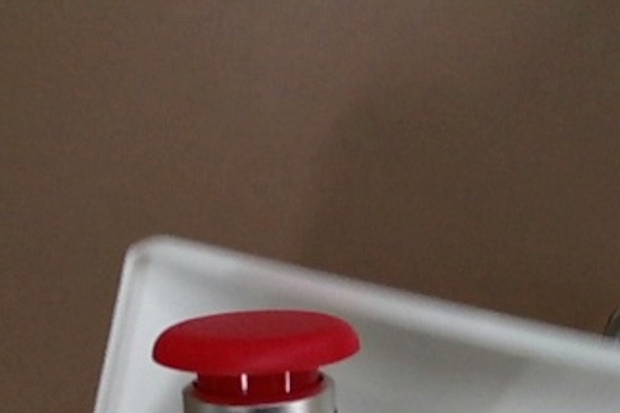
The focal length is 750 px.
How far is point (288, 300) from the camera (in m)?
0.182
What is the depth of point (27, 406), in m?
0.341
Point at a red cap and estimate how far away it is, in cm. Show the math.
Location: (250, 356)
Edges: (162, 363), (356, 350)
Apparent size = sqrt((356 - 162)**2 + (363 - 350)**2) = 194 px
Actual size ~ 3.6 cm
Depth = focal length * actual size / apparent size = 750 * 3.6 / 194 = 13.9 cm
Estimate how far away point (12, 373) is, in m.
0.339
